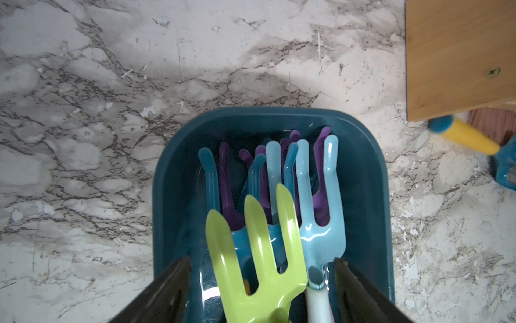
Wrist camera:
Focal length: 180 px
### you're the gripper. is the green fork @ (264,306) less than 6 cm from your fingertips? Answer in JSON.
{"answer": true}

